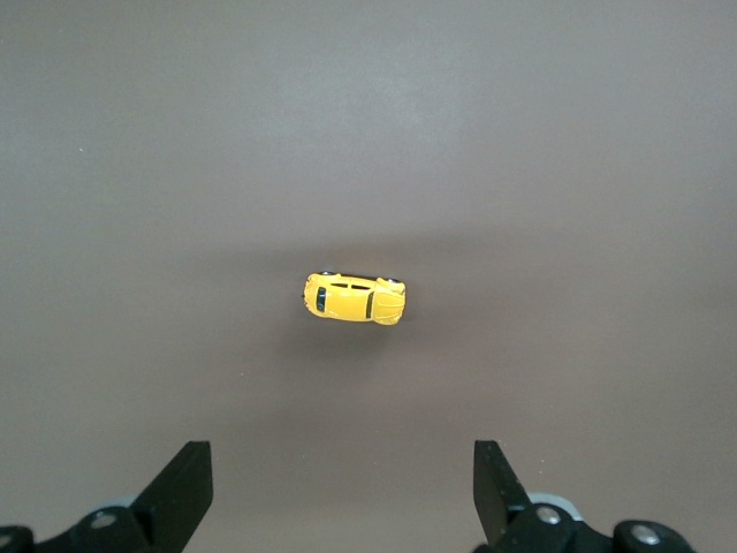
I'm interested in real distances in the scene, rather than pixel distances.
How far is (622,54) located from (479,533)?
1.856ft

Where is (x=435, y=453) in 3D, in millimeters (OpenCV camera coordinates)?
(76, 205, 532)

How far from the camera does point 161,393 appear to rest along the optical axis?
1.674 feet

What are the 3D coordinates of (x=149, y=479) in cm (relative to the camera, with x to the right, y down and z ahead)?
(-27.1, 24.1, 53.8)

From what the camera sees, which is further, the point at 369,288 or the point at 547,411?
the point at 547,411

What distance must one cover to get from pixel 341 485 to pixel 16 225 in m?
0.461

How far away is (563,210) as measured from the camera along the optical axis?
46.4 centimetres

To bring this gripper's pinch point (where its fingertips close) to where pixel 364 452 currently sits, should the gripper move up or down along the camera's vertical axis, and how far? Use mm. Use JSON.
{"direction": "down", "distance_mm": 141}

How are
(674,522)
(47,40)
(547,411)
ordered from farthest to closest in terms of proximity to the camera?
(674,522) > (547,411) > (47,40)

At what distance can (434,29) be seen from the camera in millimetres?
421

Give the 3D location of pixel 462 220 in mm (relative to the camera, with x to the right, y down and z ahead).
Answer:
(94, -63, 466)

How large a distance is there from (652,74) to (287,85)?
0.356 m

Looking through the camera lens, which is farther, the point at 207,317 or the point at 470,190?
the point at 207,317

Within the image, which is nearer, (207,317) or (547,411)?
(207,317)

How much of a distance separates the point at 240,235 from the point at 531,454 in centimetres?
42.3

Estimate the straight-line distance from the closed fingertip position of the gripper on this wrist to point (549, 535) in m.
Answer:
0.084

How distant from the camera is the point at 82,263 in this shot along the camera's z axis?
473 mm

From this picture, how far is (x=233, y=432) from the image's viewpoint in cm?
52.3

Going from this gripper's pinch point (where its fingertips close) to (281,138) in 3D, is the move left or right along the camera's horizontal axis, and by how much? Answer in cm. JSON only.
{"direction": "left", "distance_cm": 8.0}

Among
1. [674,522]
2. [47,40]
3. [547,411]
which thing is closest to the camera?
[47,40]

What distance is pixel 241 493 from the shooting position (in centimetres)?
54.3

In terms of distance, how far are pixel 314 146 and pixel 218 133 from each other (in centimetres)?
9.7

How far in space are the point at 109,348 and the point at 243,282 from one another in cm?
17.3

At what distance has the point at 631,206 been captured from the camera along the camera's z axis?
18.24 inches

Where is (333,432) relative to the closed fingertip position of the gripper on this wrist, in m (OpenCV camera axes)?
(-0.035, 0.115, 0.360)

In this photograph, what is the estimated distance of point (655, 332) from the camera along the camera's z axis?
1.633 feet

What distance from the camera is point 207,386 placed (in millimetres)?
508
